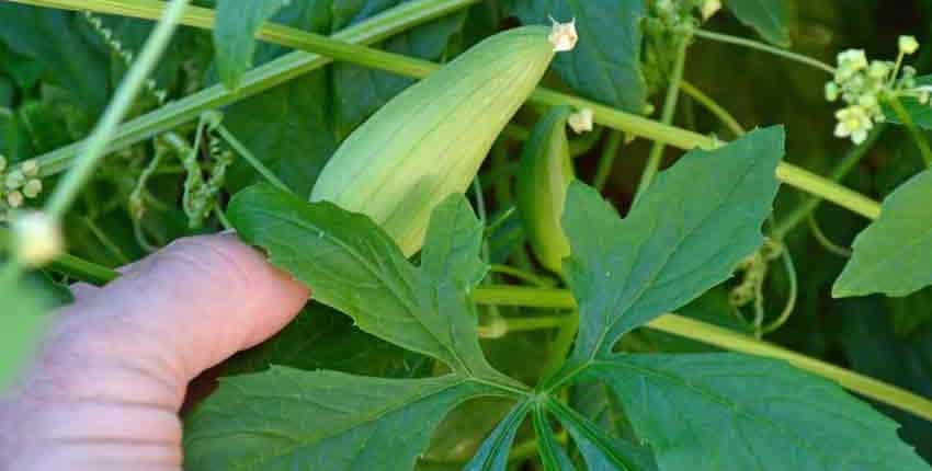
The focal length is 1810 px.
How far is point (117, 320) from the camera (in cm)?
40.5
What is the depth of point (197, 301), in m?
0.421
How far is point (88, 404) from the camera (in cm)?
39.0
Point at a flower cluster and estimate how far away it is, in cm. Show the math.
Position in the image: (871, 89)
Endpoints: (834, 129), (918, 45)
Apparent span = √((918 - 834)² + (129 - 45)²) = 119 px
Physical span ≈ 2.7 cm
Depth = focal length · physical span / apparent span = 1810 · 2.7 / 119 = 41.1 cm
